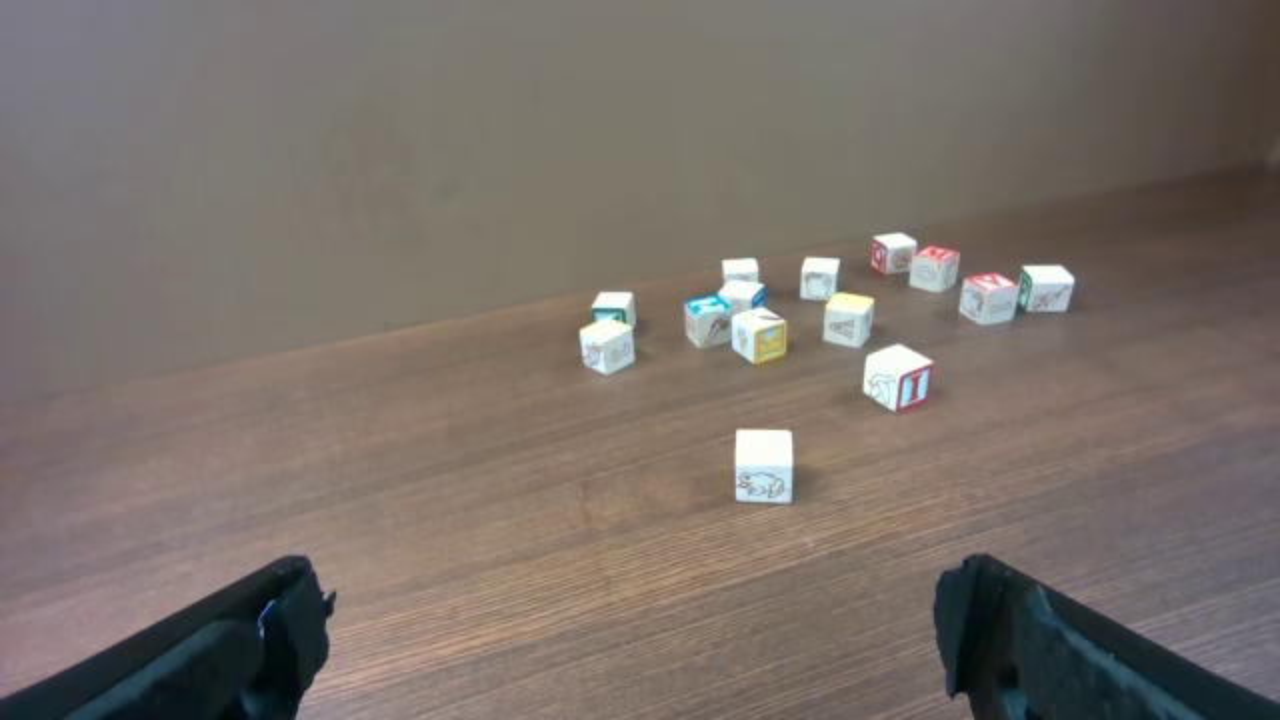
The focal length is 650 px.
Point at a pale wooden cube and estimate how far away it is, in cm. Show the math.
Position in the image: (763, 449)
Opposite edges: (764, 431), (764, 501)
Apparent size = 501 - 431 = 70 px
Real size ≈ 3.8 cm
Distance = focal length × real size / apparent size = 650 × 3.8 / 70 = 35.3 cm
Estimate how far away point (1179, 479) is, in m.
0.346
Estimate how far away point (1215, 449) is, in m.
0.366
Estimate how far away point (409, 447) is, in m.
0.438
